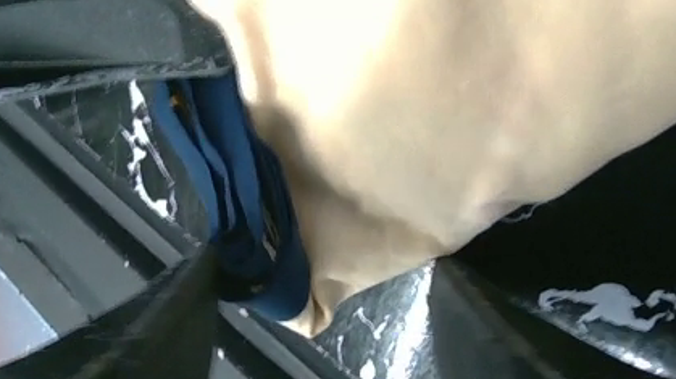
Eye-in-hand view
left/right distance from the fingertips to the cloth seen at (x=470, y=0)
Give it in cm. Number only. Positive means right.
2.6
How much does the wrist need to advance for the fingertips to be even with the cloth seen at (x=470, y=0)? Give it in cm. Number only.
1.0
